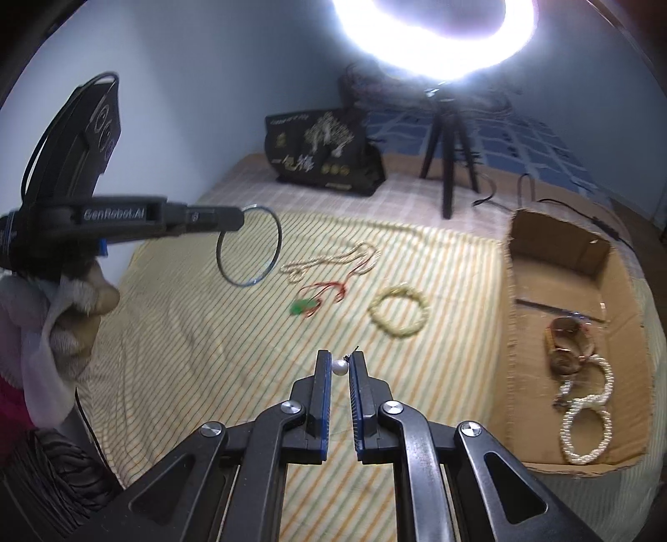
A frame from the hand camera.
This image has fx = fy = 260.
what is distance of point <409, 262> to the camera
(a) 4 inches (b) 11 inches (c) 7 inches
(b) 11 inches
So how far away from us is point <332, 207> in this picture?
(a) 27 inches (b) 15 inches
(b) 15 inches
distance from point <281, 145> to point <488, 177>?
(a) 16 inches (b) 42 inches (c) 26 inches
(a) 16 inches
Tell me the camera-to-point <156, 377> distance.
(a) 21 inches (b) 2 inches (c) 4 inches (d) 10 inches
(d) 10 inches
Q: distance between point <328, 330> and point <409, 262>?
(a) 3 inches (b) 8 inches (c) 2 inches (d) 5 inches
(d) 5 inches
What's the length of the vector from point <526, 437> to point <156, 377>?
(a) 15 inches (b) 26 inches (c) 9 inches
(a) 15 inches
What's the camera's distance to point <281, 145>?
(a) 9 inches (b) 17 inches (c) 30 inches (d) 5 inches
(b) 17 inches
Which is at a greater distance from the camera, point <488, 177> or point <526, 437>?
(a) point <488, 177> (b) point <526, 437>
(a) point <488, 177>
